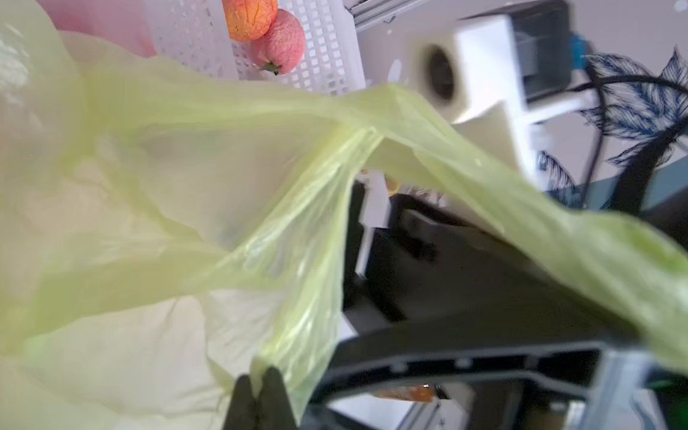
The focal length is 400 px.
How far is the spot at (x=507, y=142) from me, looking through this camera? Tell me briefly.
The depth of the spot at (x=507, y=142) is 0.145 m.

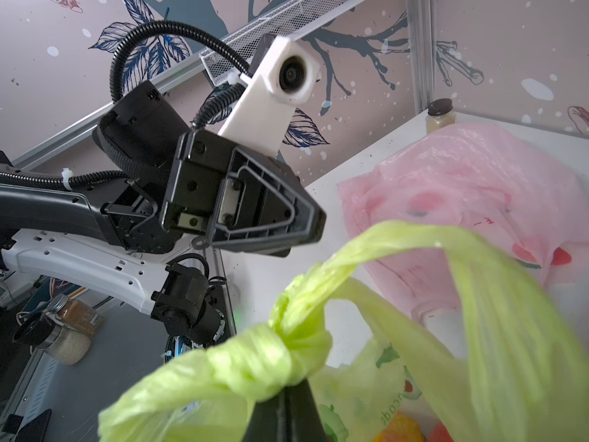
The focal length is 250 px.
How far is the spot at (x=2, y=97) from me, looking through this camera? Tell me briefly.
The depth of the spot at (x=2, y=97) is 0.435 m.

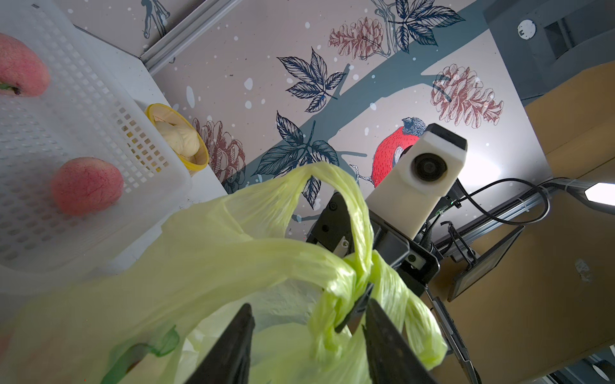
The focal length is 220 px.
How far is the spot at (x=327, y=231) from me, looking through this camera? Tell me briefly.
The depth of the spot at (x=327, y=231) is 0.200 m.

